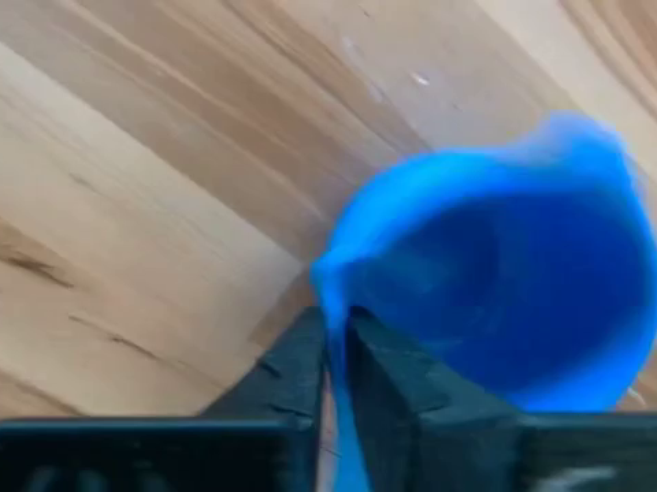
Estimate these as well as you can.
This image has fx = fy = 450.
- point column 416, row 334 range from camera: 5.9 in.
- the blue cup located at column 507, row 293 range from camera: 5.7 in.
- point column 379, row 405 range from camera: 3.0 in.
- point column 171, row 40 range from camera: 4.7 in.
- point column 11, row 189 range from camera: 4.9 in.
